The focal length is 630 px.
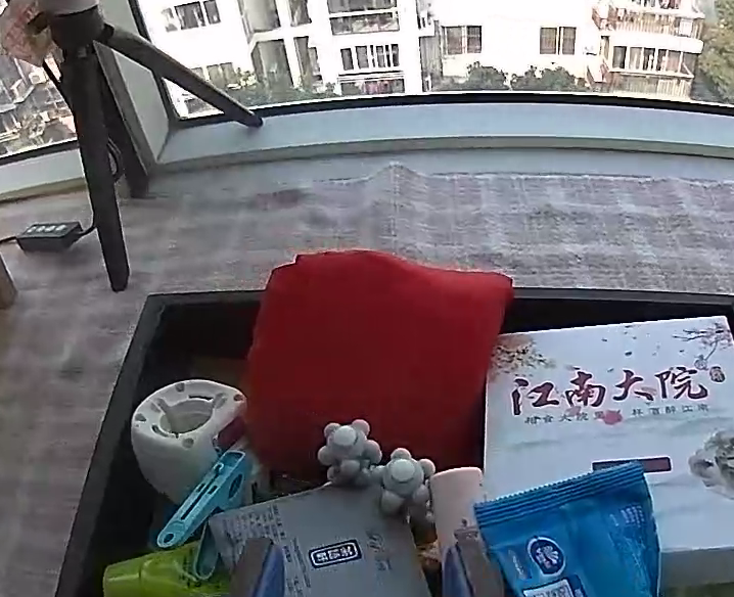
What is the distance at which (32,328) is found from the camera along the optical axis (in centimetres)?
39.6

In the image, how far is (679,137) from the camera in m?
0.439

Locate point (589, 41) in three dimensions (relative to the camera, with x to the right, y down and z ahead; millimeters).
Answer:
(167, -202, 435)

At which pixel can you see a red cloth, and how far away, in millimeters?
(370, 357), 262 millimeters

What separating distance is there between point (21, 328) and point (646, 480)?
0.399 metres

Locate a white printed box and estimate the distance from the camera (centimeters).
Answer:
(628,427), 23.8 centimeters

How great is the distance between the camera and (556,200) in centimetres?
41.8

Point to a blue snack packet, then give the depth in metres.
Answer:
(596,592), 0.186 metres

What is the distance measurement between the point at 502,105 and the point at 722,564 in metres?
0.370

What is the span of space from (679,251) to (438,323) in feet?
0.683

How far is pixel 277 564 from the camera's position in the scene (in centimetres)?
10.8

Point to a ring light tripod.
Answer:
(98, 173)

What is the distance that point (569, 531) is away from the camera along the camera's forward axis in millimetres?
203

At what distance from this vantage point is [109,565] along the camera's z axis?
0.798 ft

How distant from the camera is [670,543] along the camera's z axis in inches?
7.73

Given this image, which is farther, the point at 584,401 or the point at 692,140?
the point at 692,140

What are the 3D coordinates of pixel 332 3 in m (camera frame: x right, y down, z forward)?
(-0.024, -0.220, 0.431)

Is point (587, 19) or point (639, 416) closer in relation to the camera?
point (639, 416)

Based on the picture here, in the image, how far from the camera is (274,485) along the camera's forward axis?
10.46 inches

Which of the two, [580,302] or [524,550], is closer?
[524,550]

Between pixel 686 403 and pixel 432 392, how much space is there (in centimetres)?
11.0

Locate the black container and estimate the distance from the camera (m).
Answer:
(95,468), 0.261 m
